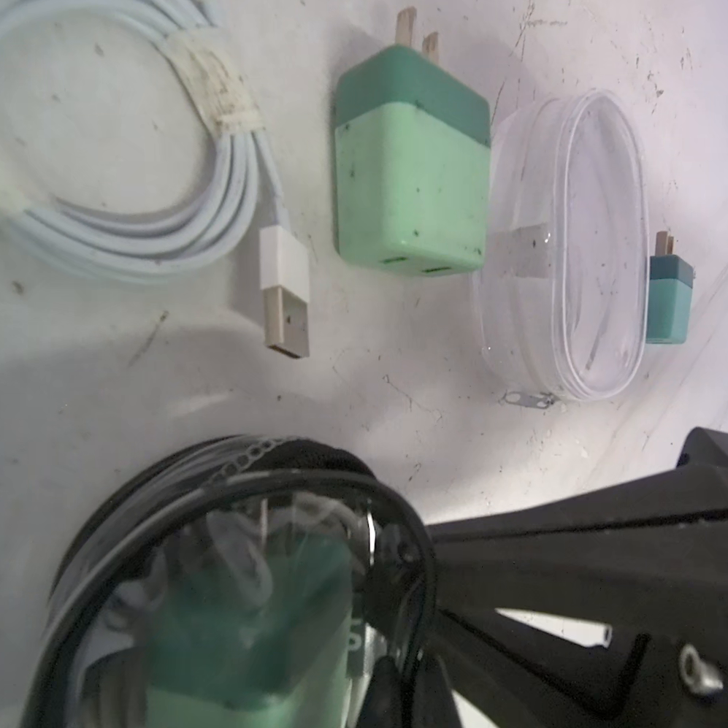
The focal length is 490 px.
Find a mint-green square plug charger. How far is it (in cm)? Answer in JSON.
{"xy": [407, 118], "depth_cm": 11.9}
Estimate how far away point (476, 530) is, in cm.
10.5
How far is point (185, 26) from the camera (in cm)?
10.0
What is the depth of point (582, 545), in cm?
9.5
